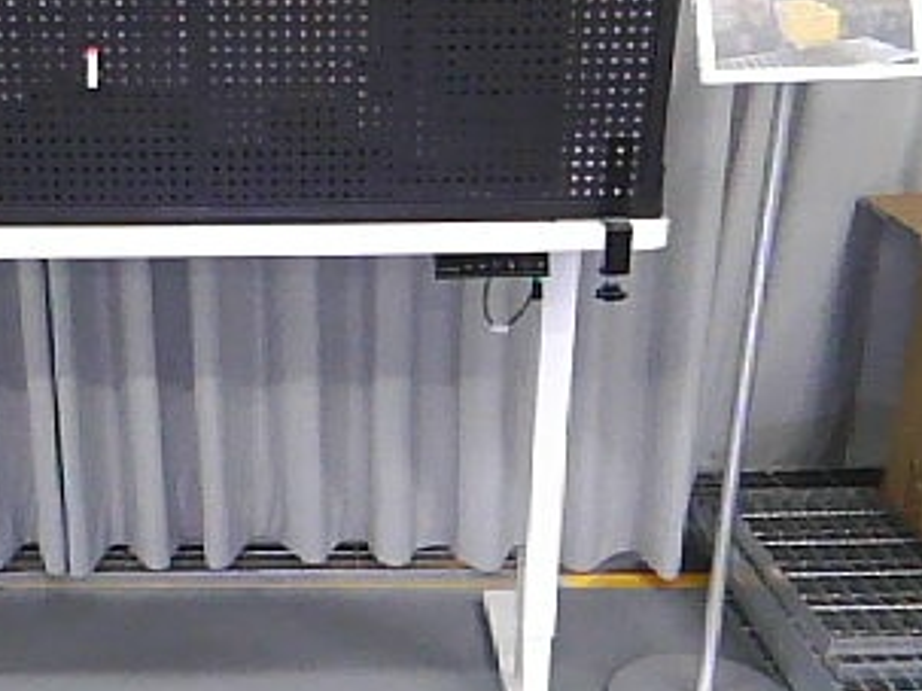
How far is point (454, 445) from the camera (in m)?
2.558
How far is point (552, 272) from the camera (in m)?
1.899
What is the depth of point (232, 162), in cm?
160.6
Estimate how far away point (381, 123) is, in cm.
162.1
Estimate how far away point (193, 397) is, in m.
2.546
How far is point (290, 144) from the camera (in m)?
1.593
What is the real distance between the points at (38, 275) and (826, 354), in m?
1.366
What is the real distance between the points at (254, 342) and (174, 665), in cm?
54.6
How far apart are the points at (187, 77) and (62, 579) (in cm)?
120.4
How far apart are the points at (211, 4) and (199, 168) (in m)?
0.168
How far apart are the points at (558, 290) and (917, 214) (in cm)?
84.4
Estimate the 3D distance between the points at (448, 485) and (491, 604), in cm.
23.1
